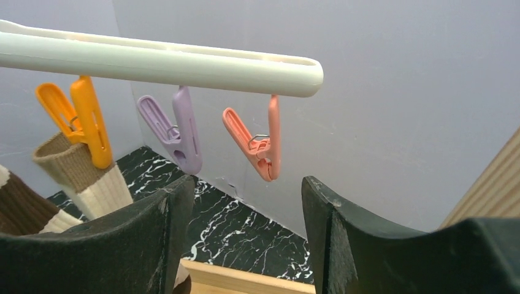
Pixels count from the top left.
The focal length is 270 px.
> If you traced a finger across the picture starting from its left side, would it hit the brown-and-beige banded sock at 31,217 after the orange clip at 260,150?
No
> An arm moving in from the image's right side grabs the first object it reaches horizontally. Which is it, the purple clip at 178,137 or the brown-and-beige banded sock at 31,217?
The purple clip
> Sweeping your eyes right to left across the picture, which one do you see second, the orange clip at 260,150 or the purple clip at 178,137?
The purple clip
